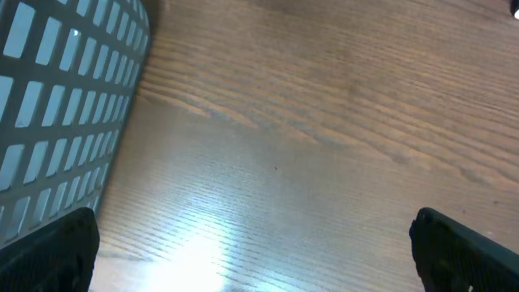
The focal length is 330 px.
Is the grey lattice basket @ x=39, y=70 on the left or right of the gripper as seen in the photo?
left
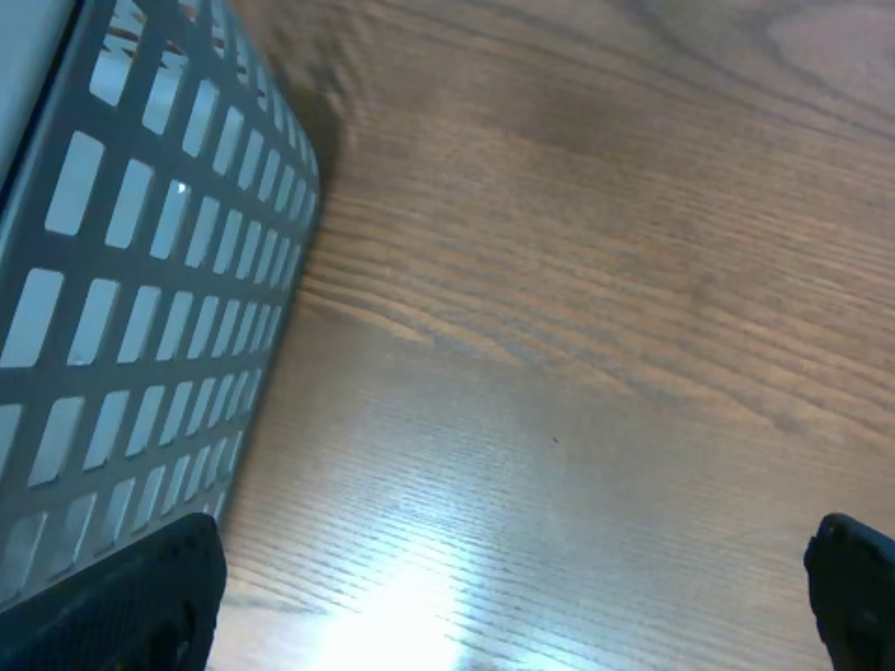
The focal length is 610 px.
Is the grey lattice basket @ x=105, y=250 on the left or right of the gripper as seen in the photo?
left
